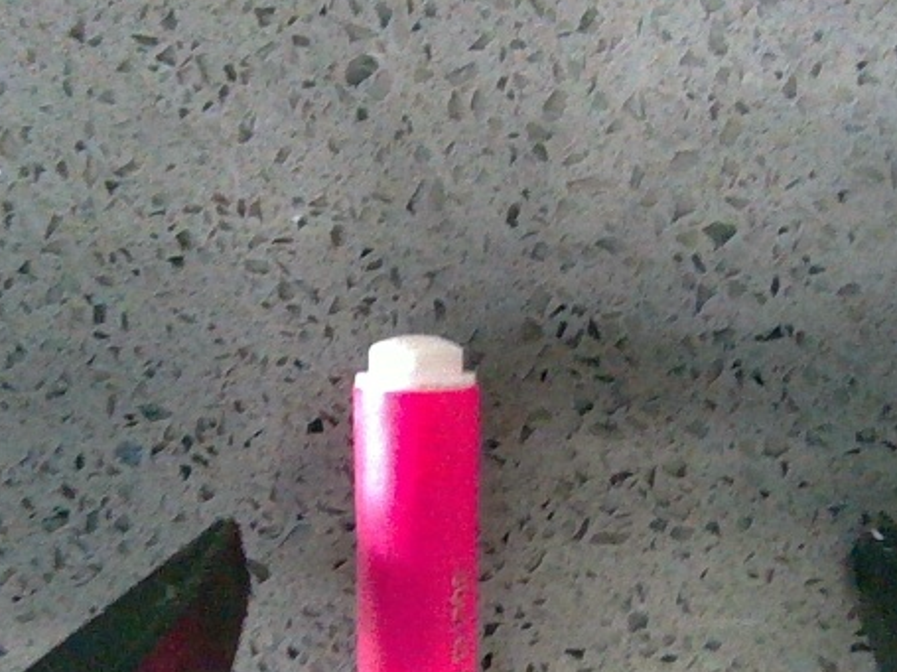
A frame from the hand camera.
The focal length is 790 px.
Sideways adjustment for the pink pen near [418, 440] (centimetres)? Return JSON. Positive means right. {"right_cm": -1.4}
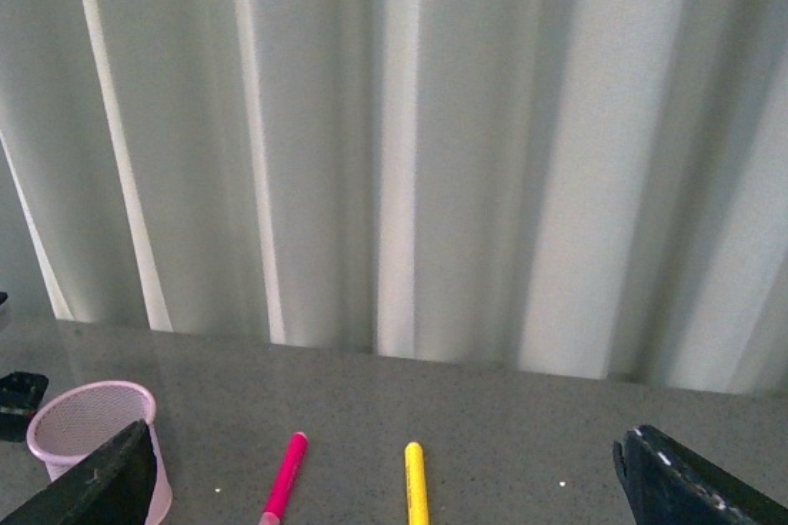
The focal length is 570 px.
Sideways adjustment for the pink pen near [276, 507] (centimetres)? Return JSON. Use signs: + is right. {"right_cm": -5.4}
